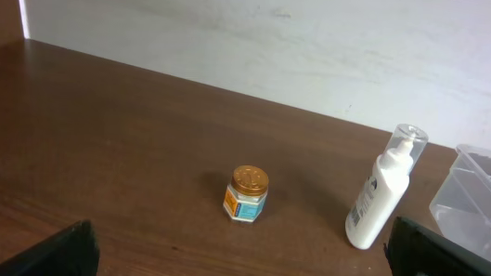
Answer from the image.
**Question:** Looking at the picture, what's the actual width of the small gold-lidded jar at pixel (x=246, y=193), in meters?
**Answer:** 0.039

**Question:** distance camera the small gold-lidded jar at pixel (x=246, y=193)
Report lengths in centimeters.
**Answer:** 30.2

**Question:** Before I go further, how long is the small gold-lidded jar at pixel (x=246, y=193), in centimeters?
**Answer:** 6.0

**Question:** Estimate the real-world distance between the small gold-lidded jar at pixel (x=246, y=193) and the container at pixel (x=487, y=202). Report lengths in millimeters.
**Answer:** 249

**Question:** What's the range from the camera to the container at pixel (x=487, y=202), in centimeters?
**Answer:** 30.7

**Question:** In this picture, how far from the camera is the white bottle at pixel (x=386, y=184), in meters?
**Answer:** 0.281

